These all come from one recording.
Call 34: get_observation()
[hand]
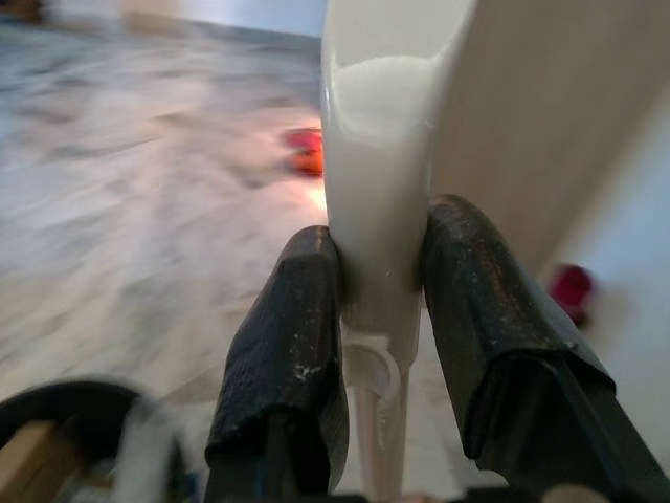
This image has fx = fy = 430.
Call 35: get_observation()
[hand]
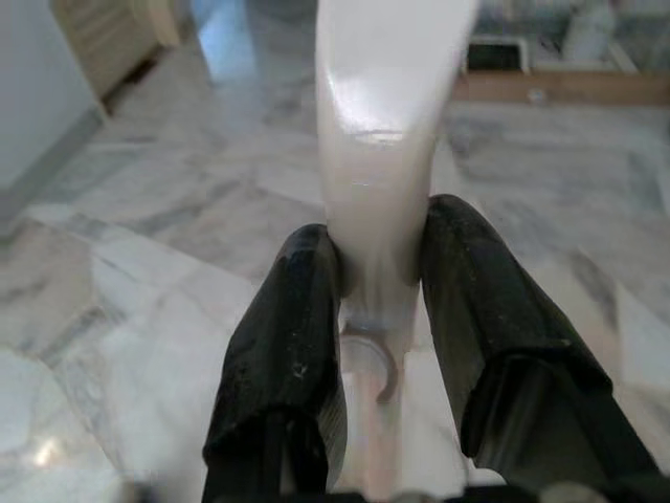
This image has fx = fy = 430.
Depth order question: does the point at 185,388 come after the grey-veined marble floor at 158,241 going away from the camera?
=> Nope.
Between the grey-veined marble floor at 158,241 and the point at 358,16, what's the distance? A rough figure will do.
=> ~111 cm.
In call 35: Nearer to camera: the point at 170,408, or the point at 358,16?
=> The point at 358,16.
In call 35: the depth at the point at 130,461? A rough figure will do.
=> ~74 cm.
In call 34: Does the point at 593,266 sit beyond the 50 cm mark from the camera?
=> Yep.
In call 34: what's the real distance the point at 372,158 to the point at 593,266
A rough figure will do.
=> ~100 cm.
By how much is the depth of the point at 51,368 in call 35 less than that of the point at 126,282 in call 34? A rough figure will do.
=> 16 cm.
